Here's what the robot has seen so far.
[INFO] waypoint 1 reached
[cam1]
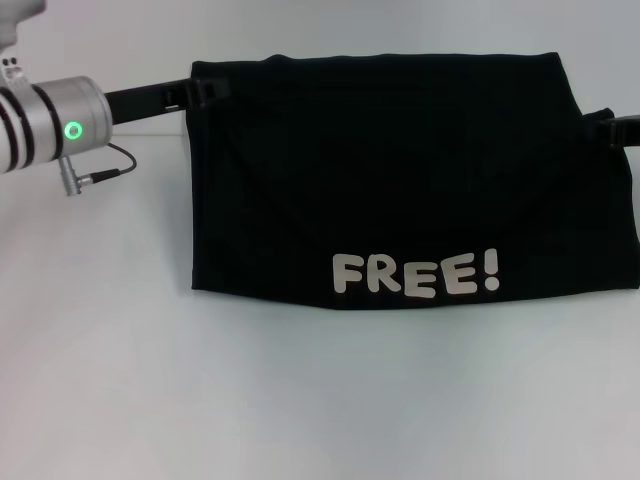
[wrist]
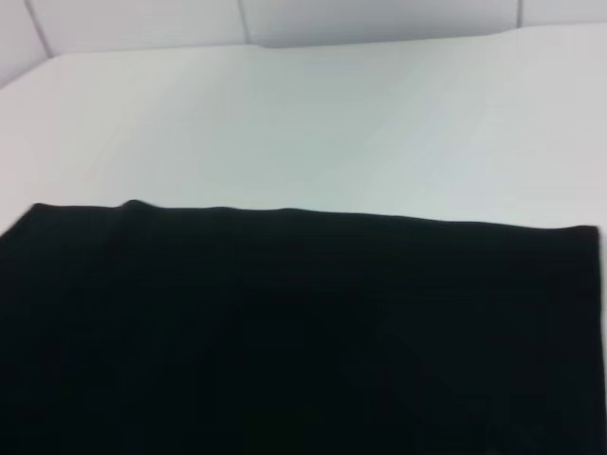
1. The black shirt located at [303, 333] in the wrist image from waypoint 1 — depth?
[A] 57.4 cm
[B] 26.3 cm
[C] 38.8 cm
[C] 38.8 cm
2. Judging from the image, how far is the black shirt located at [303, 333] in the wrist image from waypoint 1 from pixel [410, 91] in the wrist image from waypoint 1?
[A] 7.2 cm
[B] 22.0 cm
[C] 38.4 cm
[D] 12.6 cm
[C] 38.4 cm
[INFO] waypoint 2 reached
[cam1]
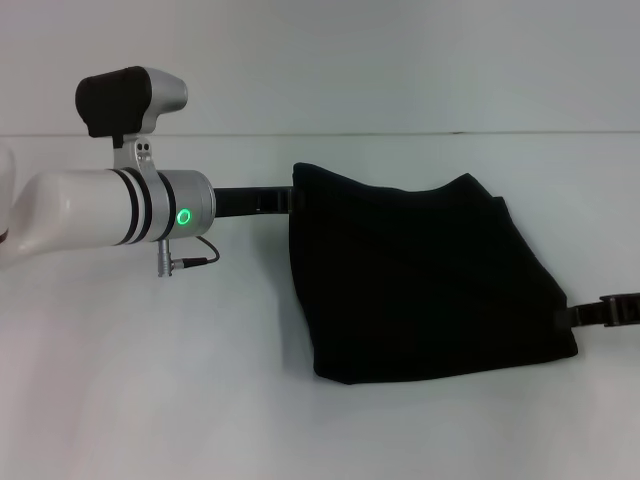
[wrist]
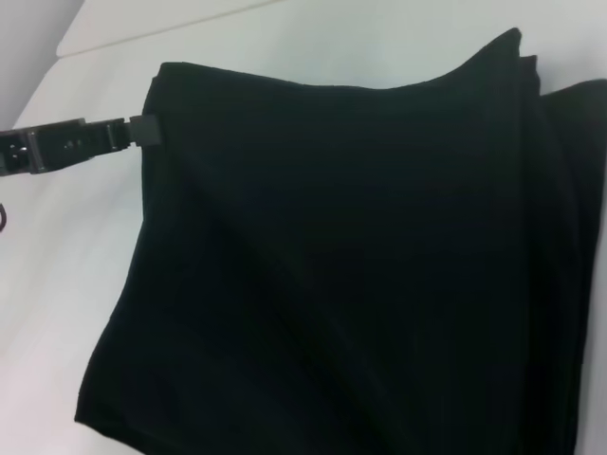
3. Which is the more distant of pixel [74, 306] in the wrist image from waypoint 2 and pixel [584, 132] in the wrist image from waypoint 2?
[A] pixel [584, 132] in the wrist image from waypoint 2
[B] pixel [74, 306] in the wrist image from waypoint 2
[B] pixel [74, 306] in the wrist image from waypoint 2
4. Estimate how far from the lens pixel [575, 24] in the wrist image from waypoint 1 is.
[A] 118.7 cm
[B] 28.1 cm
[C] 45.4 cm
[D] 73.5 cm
[D] 73.5 cm
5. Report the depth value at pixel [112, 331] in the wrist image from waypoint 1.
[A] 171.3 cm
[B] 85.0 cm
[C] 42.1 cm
[C] 42.1 cm
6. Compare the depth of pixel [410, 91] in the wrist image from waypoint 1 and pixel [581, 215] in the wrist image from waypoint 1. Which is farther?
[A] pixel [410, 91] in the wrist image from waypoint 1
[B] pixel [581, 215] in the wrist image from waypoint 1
[A] pixel [410, 91] in the wrist image from waypoint 1
